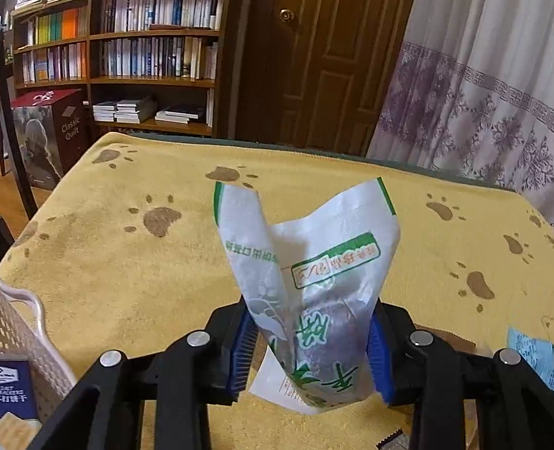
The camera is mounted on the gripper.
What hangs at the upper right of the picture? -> A light, patterned curtain
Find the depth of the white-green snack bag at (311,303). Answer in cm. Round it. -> Around 9cm
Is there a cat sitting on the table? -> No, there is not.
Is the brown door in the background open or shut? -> Shut
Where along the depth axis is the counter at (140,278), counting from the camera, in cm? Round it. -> Around 24cm
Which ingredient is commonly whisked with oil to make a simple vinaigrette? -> Vinegar
